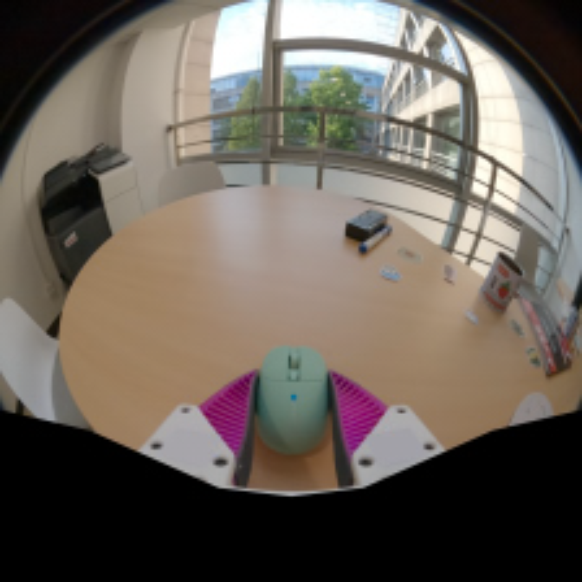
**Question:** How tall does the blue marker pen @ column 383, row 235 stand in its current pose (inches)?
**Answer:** 0.6

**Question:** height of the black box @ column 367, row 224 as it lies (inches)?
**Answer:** 1.4

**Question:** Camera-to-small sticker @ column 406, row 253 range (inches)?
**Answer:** 15.7

